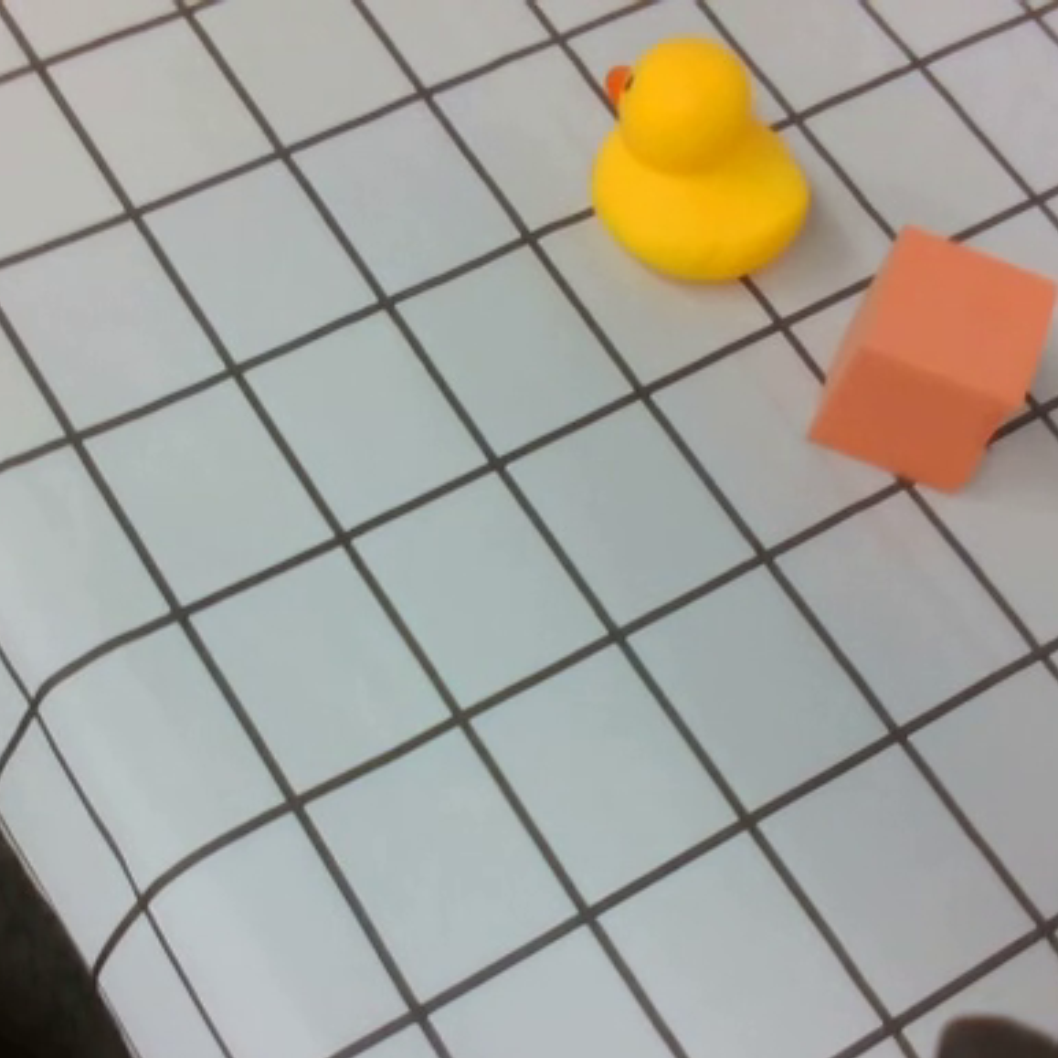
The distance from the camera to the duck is 378 millimetres.
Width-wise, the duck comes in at 42 millimetres.
